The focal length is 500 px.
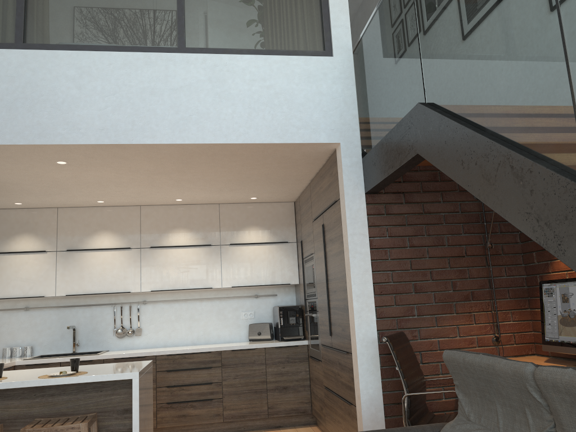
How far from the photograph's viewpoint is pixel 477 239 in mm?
3779

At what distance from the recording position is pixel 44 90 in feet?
11.4

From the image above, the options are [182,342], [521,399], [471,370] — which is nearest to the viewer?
[521,399]

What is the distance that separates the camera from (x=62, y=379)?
316cm

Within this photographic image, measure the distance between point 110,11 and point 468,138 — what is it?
112 inches

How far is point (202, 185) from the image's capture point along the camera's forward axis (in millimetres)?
4781

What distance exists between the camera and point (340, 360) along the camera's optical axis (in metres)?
3.93

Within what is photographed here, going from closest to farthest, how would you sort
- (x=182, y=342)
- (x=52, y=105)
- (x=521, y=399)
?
1. (x=521, y=399)
2. (x=52, y=105)
3. (x=182, y=342)

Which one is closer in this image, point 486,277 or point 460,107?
point 460,107

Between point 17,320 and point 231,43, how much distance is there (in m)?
3.83

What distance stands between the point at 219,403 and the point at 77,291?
74.1 inches

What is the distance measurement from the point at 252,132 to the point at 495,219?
6.44 ft

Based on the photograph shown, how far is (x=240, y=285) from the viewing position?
5.50 meters

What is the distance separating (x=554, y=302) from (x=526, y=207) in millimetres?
1734

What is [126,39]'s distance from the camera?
3698 mm

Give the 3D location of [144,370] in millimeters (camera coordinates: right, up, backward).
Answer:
(-1014, -1093, -3532)

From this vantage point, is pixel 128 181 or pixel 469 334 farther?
pixel 128 181

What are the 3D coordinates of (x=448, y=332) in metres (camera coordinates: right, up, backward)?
(1.16, -0.84, -3.61)

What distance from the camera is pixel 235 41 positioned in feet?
12.6

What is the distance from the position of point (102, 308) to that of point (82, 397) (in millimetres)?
2287

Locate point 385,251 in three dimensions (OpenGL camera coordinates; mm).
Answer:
(710, -261, -3651)

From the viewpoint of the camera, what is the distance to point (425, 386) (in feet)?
11.2

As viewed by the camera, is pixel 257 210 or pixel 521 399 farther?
pixel 257 210
